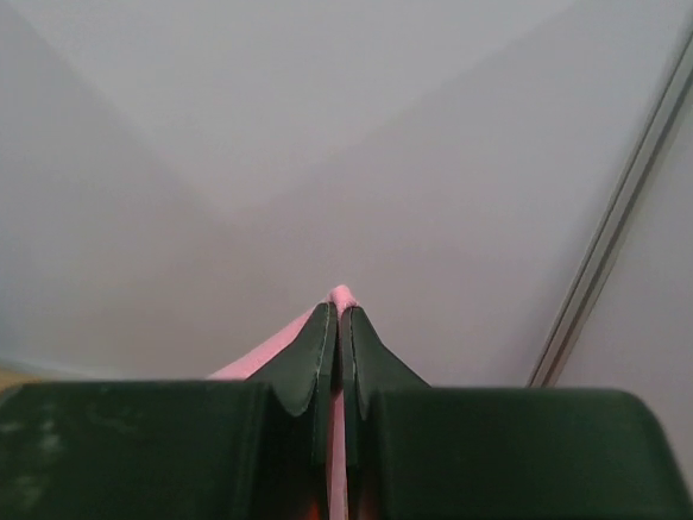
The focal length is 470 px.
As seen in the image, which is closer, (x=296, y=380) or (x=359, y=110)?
(x=296, y=380)

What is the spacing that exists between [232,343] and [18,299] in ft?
1.364

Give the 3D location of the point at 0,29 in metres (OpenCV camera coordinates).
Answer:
(-0.481, -0.321, 0.641)

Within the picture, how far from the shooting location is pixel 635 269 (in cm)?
60.4

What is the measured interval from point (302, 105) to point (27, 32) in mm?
395

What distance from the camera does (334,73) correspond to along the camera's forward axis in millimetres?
613

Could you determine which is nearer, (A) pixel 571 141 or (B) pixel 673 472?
(B) pixel 673 472

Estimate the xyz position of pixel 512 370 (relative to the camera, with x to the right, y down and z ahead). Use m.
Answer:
(0.286, 0.190, 0.797)

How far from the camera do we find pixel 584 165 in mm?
621

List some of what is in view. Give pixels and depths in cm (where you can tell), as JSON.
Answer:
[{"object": "pink t-shirt", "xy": [269, 355]}, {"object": "metal frame rail", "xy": [631, 188], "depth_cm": 60.8}]

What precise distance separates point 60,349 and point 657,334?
1.006m

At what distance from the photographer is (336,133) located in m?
0.650

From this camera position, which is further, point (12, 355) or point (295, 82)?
point (12, 355)

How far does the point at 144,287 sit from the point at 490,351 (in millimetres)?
608

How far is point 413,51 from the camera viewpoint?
58.7 cm

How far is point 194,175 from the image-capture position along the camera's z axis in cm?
70.8

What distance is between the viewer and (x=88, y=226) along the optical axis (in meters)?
0.773

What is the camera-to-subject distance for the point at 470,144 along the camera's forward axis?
63.2 cm
